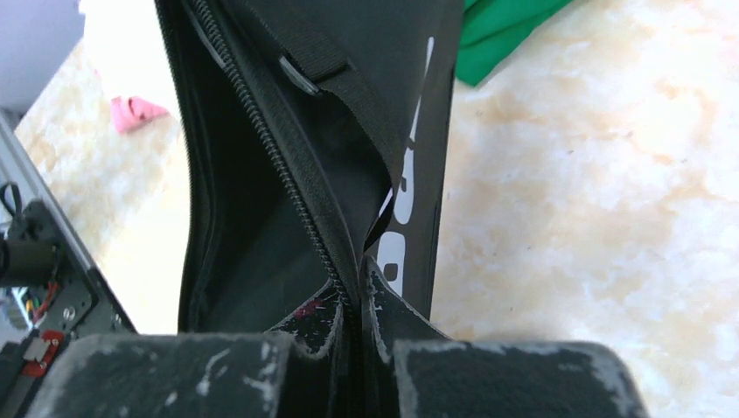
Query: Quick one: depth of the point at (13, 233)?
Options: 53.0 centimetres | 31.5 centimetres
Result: 53.0 centimetres
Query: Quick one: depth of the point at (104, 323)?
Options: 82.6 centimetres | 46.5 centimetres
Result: 46.5 centimetres
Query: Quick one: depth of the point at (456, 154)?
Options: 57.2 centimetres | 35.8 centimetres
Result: 35.8 centimetres
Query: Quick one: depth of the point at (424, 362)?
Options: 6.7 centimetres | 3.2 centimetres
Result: 3.2 centimetres
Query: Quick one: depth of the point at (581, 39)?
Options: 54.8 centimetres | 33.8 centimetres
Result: 33.8 centimetres
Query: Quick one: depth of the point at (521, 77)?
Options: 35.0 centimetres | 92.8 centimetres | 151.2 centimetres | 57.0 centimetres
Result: 35.0 centimetres
